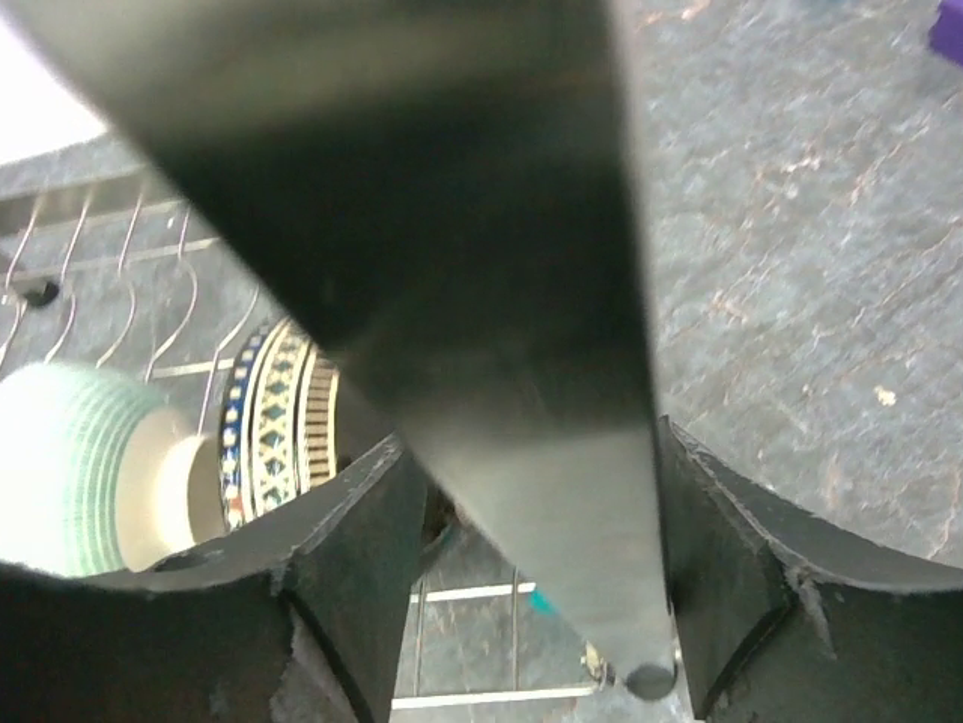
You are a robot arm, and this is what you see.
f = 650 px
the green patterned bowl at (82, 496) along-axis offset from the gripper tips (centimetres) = 2.1
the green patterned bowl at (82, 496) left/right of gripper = left
